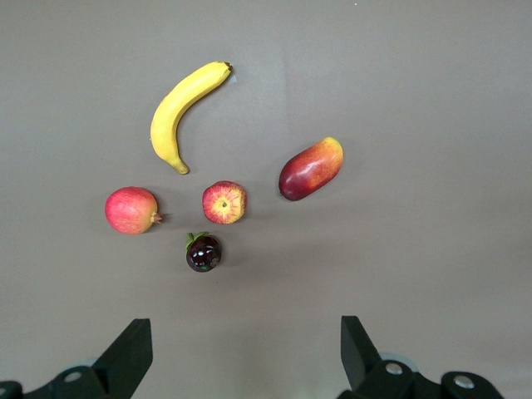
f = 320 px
Prompt: How much length does the red-and-yellow mango-like fruit @ column 314, row 166 have?
[A] 11 cm
[B] 6 cm
[C] 3 cm
[D] 22 cm
Response: [A] 11 cm

Prompt: Looking at the picture, what's the actual width of the red-and-yellow mango-like fruit @ column 314, row 166?
[A] 3 cm
[B] 6 cm
Response: [B] 6 cm

Prompt: Before the grasp: does the red apple @ column 224, row 199 fit within a 20 cm grip aperture?
[A] No
[B] Yes
Response: [B] Yes

Prompt: Kindly provide the distance between the banana @ column 211, row 75 and the red apple @ column 224, row 199.
[A] 19 cm
[B] 70 cm
[C] 10 cm
[D] 36 cm
Response: [A] 19 cm

Prompt: How wide do my fingers need to spread to hold the small dark fruit @ column 204, row 248?
[A] 11 cm
[B] 6 cm
[C] 21 cm
Response: [B] 6 cm

